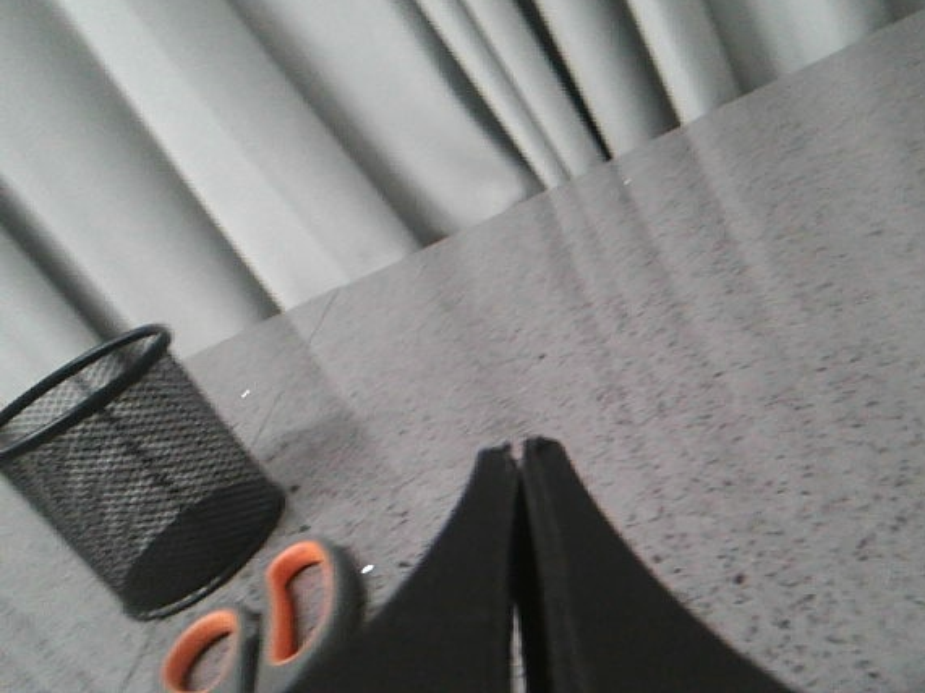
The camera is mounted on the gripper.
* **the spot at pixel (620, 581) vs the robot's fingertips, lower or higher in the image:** Lower
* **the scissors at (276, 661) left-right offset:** Left by 8.1 centimetres
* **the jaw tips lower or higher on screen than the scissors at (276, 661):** Higher
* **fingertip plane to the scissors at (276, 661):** 10.5 centimetres
